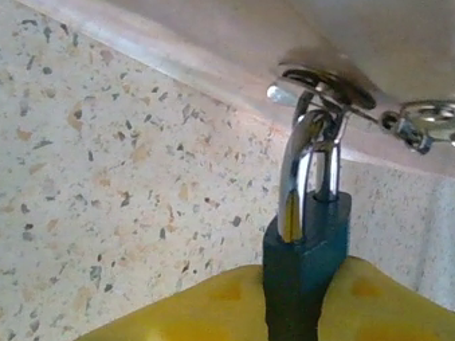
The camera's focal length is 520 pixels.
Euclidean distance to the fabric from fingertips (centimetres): No fabric in view.
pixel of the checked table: No checked table visible.
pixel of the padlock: (306,245)
